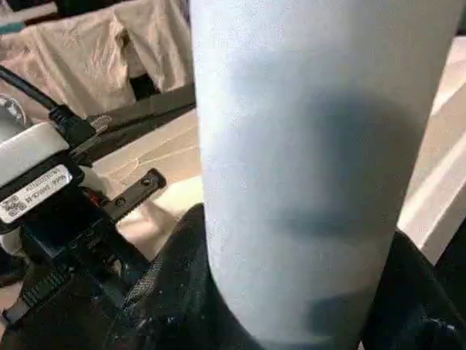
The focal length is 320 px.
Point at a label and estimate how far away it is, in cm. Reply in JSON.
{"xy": [53, 180], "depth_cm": 19.1}
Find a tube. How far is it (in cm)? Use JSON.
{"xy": [316, 89], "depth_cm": 4.3}
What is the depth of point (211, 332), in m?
0.073
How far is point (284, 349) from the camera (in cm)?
6.9
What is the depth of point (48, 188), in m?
0.189
